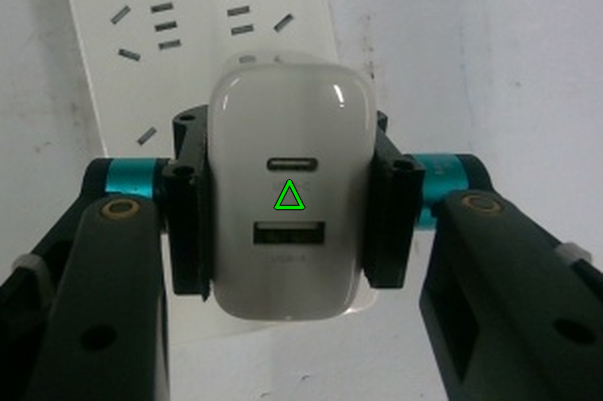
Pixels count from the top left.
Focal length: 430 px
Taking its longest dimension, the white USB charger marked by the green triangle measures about 5.8 cm.
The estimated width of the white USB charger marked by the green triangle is 3.3 cm.
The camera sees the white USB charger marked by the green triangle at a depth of 9.2 cm.
